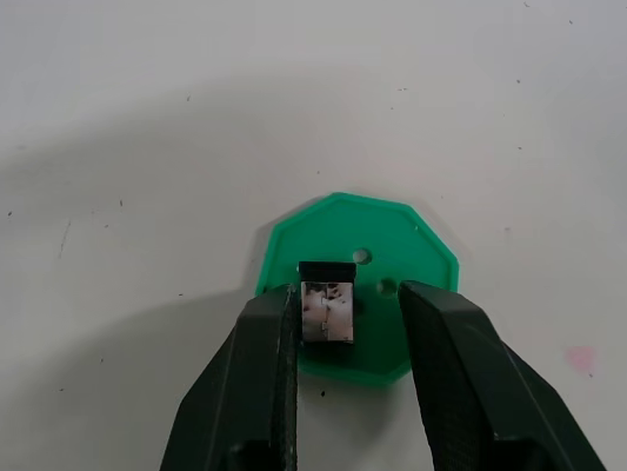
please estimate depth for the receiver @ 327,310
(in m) 0.099 m.
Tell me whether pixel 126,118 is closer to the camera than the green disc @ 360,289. No
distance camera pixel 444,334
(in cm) About 7.4 cm from the camera.
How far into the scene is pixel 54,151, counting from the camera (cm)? Its depth is about 12.5 cm.
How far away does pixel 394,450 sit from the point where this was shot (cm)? Looks like 9.2 cm.
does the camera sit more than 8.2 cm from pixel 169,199 Yes
